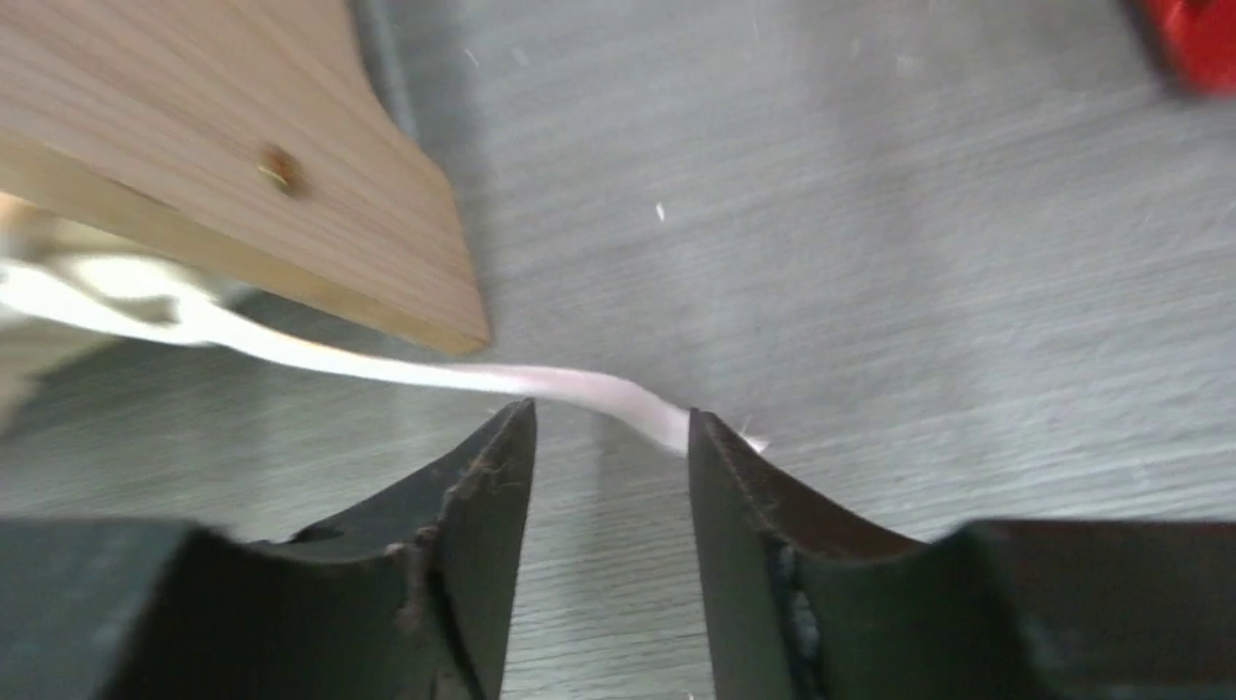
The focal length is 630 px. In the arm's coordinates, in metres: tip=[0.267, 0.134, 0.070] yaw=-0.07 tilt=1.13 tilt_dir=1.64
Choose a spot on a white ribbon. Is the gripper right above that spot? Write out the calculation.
White ribbon: at (61, 290)
Going straight down, the gripper lands at: (666, 444)
Gap right in the picture: about -0.098 m
Gap up in the picture: about 0.022 m
Picture right, in the arm's axes = (cos(yaw), sin(yaw)) = (cos(-0.07), sin(-0.07)) = (0.998, -0.070)
Picture up, in the arm's axes = (-sin(yaw), cos(yaw)) = (0.070, 0.998)
Move = gap right * picture right + gap up * picture up = -0.098 * (0.998, -0.070) + 0.022 * (0.070, 0.998) = (-0.096, 0.029) m
Goal = tip + move = (0.267, 0.134) + (-0.096, 0.029) = (0.171, 0.163) m
Distance to move = sqrt((-0.096)^2 + 0.029^2) = 0.100 m
Lined up (within 0.02 m)? 0.100 >= 0.02, so no
